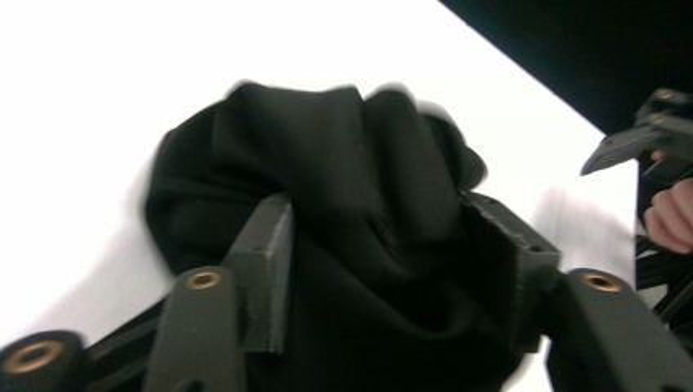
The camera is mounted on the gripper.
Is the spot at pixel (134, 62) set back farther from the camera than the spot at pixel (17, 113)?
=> Yes
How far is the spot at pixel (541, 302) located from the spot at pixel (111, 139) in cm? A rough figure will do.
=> Roughly 20 centimeters
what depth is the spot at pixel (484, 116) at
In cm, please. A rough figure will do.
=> Roughly 33 centimeters
